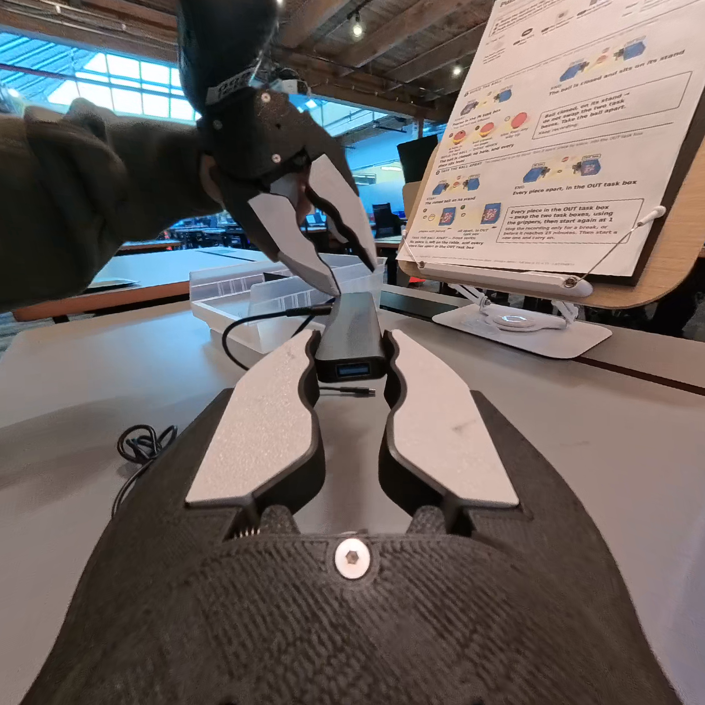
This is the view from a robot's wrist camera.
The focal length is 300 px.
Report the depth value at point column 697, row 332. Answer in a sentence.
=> The range from the camera to point column 697, row 332 is 175.8 cm.
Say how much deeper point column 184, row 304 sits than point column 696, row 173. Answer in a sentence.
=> How much farther point column 184, row 304 is than point column 696, row 173 from the camera: 44.2 cm.
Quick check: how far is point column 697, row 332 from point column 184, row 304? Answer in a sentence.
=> distance from point column 697, row 332 to point column 184, row 304 is roughly 267.0 cm
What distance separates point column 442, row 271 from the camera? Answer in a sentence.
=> Measured from the camera, point column 442, row 271 is 40.9 cm away.
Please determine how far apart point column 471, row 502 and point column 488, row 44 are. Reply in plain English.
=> Straight-line distance, point column 471, row 502 to point column 488, row 44: 66.4 cm.
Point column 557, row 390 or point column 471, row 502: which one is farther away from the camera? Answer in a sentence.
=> Comparing how far point column 557, row 390 and point column 471, row 502 are from the camera, the farther is point column 557, row 390.
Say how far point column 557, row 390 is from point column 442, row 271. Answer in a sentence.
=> The 3D distance between point column 557, row 390 and point column 442, row 271 comes to 20.3 cm.
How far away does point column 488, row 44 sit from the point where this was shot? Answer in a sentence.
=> The distance between the camera and point column 488, row 44 comes out to 45.4 cm.
